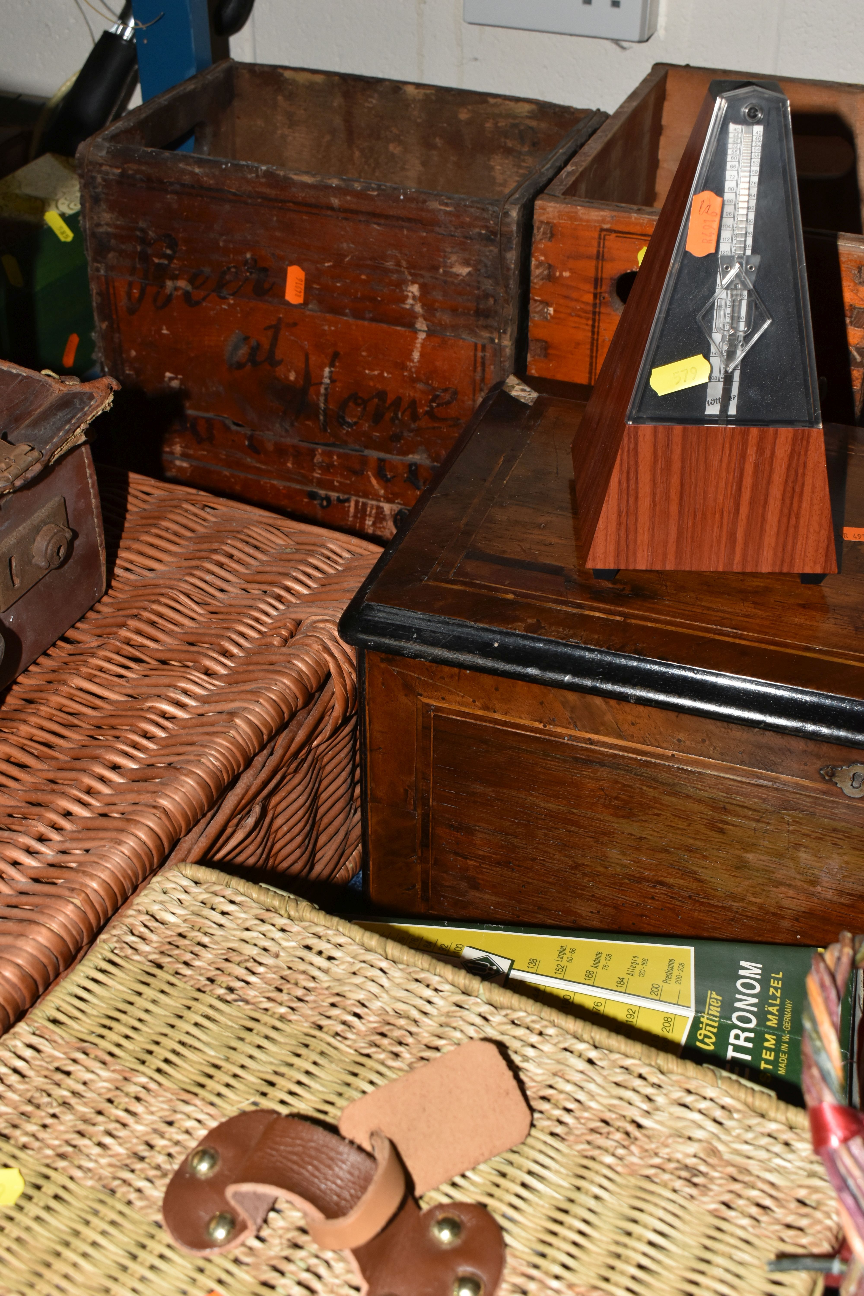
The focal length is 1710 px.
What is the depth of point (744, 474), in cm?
94.6
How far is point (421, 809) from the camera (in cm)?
103.0
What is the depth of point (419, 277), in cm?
125.3
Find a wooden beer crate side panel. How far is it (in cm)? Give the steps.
Location: (308, 235)
Endpoints: (87, 211), (510, 277)
Size in pixels = sqrt((510 - 87)^2 + (277 - 211)^2) = 428 px
True size: about 32.0 cm
Distance = focal length * true size / size in pixels = 1710 * 32.0 / 428 = 127.9 cm
